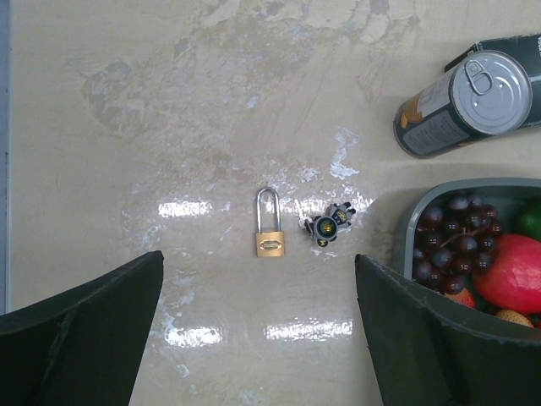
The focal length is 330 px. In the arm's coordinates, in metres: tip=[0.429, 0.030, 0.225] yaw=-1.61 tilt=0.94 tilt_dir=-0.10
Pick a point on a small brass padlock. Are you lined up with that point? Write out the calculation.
Small brass padlock: pixel (269, 243)
Where the gripper would land if lowered straight down: (248, 246)
Offset right in the image: about 0.021 m
Offset up in the image: about 0.004 m
Image right, in the arm's axes = (cos(yaw), sin(yaw)) = (cos(-1.61), sin(-1.61)) = (-0.039, -0.999)
Image up, in the arm's axes = (-sin(yaw), cos(yaw)) = (0.999, -0.039)
Move = offset right * image right + offset up * image up = 0.021 * (-0.039, -0.999) + 0.004 * (0.999, -0.039) = (0.003, -0.021) m
Target = tip + move = (0.429, 0.030) + (0.003, -0.021) = (0.432, 0.009) m
Length of the move = sqrt(0.003^2 + (-0.021)^2) = 0.021 m
Lined up (within 0.02 m)? 0.021 >= 0.02, so no
